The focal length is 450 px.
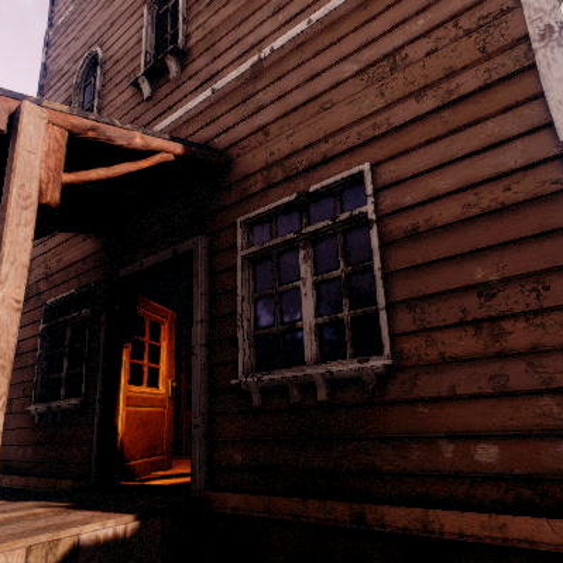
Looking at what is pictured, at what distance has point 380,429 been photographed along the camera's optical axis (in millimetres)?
2906

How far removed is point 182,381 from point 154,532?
19.7 feet

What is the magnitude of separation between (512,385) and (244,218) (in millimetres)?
2600

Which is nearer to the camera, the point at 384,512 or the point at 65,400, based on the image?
the point at 384,512

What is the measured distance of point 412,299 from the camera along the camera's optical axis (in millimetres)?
2942

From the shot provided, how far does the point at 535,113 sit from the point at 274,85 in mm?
2434

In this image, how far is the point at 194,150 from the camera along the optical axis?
413cm

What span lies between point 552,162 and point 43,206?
316 centimetres

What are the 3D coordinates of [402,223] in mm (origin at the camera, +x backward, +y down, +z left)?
(-3097, -397, -845)

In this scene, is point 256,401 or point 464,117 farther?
point 256,401

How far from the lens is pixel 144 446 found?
18.4ft

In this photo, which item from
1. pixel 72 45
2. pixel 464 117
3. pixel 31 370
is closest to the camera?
pixel 464 117

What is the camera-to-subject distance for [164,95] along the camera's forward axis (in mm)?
5596

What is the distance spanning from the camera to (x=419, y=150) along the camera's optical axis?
10.3 feet

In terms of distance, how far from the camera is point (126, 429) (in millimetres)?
5219

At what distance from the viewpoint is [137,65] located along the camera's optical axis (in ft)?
20.5

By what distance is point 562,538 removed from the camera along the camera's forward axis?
2.10 metres

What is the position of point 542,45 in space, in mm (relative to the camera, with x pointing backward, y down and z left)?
(-2683, -1422, -1582)

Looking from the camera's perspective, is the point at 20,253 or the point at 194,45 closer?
the point at 20,253

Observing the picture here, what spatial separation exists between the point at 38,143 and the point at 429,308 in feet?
9.11

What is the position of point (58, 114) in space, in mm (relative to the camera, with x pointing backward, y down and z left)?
(-3196, -1156, 1544)

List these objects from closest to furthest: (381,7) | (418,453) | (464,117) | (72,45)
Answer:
(418,453)
(464,117)
(381,7)
(72,45)

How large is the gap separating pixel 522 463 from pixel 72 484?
4656 mm
